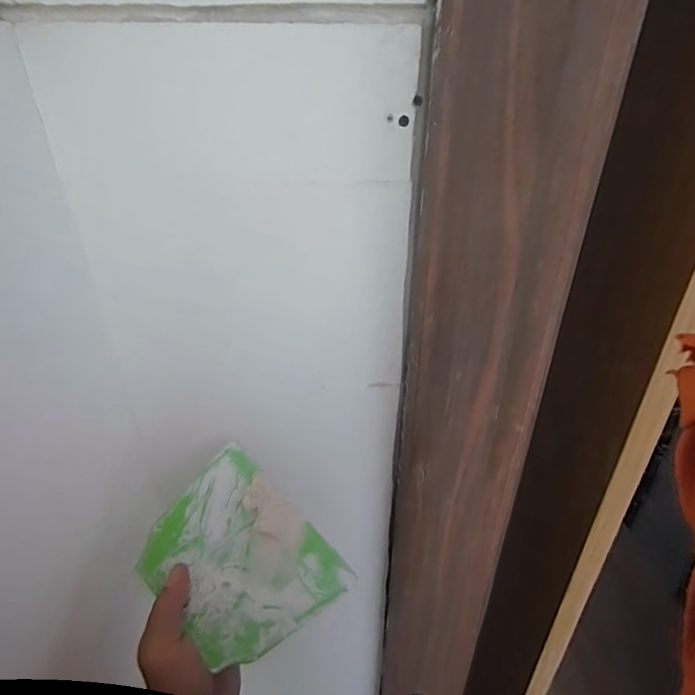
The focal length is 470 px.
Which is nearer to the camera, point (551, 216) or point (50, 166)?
point (50, 166)

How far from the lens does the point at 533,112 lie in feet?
1.135

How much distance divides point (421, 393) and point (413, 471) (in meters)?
0.105

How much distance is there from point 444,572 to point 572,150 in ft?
1.717

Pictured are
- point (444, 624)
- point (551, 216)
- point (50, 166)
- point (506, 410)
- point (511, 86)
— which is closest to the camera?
point (511, 86)

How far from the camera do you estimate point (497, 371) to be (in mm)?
467

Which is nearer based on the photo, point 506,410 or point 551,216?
point 551,216

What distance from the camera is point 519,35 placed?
313mm

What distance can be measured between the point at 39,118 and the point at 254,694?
0.736 metres

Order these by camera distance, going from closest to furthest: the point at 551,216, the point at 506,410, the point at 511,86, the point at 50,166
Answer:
1. the point at 511,86
2. the point at 50,166
3. the point at 551,216
4. the point at 506,410

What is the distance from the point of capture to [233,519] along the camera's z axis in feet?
1.369

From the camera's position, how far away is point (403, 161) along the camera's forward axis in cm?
36.9

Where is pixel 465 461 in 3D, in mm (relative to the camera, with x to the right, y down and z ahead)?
(131, 128, 521)

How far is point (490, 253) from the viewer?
1.293 feet

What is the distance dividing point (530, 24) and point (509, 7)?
2.1cm

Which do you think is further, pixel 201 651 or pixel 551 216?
pixel 551 216

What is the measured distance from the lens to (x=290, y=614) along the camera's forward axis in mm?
382

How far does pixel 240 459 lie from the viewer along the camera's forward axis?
17.75 inches

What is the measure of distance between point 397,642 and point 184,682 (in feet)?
1.518

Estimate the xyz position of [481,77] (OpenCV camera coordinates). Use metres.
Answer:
(0.091, -0.183, 0.316)

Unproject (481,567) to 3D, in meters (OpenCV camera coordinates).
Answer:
(0.190, 0.313, 0.663)

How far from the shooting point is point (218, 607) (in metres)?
0.376

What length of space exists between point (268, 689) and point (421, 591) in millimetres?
272
